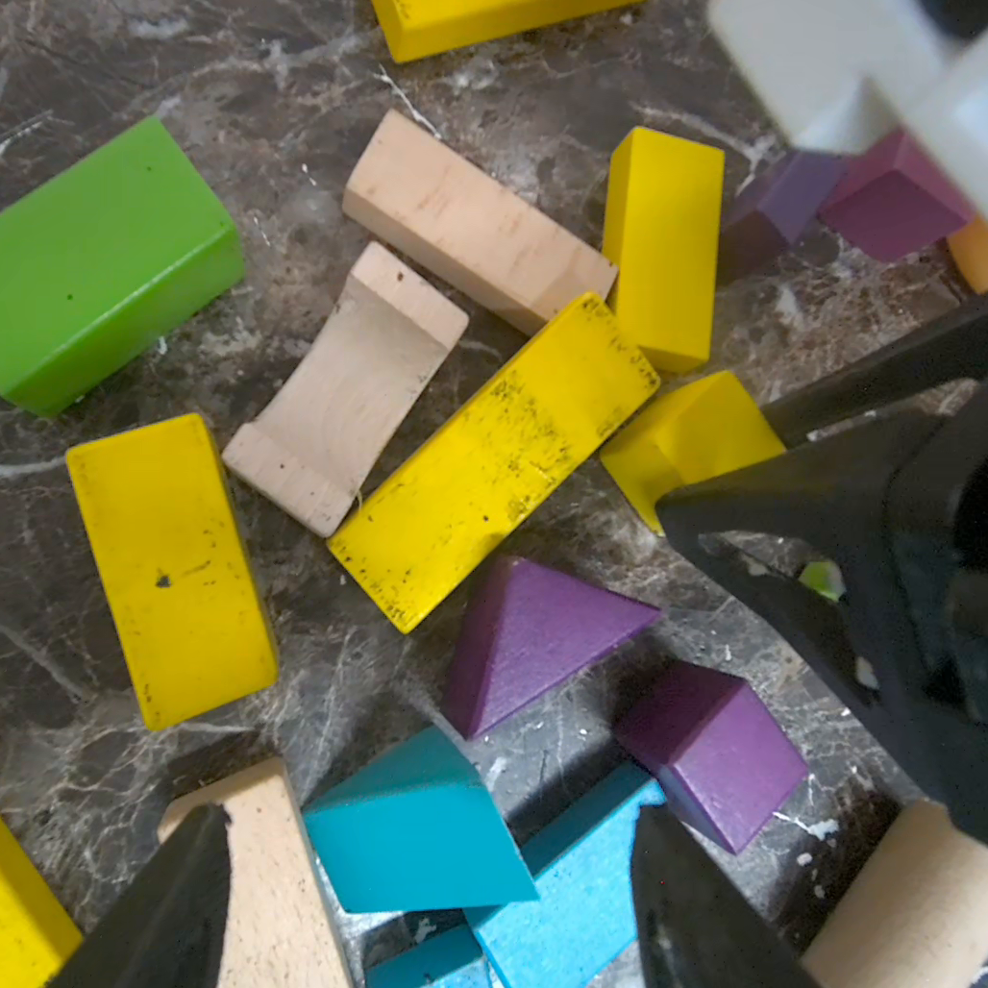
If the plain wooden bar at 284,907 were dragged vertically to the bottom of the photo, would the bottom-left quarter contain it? yes
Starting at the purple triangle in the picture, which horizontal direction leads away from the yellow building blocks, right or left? right
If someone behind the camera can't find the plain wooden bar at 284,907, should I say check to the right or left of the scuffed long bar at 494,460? left
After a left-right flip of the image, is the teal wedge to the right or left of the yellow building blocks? left
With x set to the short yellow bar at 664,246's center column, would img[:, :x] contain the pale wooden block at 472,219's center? yes
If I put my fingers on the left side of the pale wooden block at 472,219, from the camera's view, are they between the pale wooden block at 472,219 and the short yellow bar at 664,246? no
